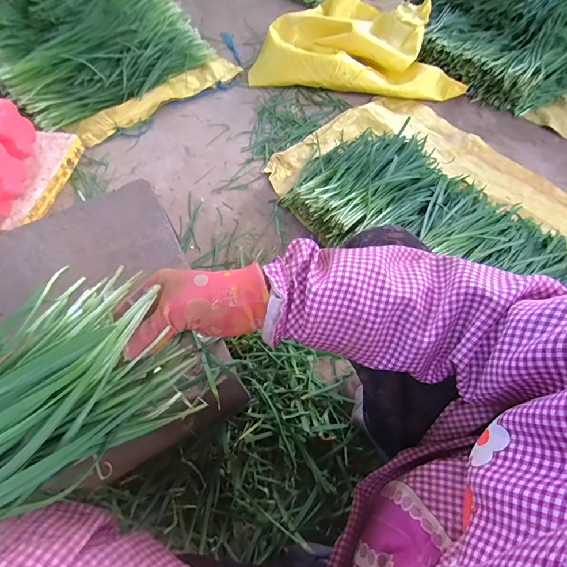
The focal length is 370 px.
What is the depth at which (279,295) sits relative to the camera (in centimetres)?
31.0

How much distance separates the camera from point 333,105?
112.9 cm

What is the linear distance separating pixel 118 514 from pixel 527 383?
2.098ft

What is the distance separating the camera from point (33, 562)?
243 millimetres

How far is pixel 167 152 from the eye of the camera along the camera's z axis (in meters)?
1.050

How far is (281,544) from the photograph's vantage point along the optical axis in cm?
55.5

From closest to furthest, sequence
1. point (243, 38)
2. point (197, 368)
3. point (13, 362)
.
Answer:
point (13, 362), point (197, 368), point (243, 38)

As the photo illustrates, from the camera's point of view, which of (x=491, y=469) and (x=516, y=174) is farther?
(x=516, y=174)

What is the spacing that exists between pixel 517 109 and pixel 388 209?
70.6 cm

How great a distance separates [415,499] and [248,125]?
1.043 meters

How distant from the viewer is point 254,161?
1026 mm

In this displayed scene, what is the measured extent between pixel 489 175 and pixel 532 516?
98.1 cm

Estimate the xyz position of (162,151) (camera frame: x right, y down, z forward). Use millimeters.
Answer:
(-342, -371, 1051)

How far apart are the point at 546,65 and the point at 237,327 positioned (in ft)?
4.516

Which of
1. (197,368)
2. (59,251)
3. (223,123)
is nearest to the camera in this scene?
(197,368)

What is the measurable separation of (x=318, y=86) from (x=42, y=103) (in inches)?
31.23

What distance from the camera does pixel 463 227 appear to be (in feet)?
2.474

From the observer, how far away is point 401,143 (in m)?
0.931

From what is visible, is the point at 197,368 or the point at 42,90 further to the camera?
the point at 42,90

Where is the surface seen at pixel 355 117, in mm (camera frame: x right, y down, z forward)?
(212, -489, 1080)

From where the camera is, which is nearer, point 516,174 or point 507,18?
point 516,174

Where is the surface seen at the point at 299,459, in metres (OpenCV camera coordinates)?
(0.028, 0.299, 0.624)

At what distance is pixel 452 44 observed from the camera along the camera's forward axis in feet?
3.833
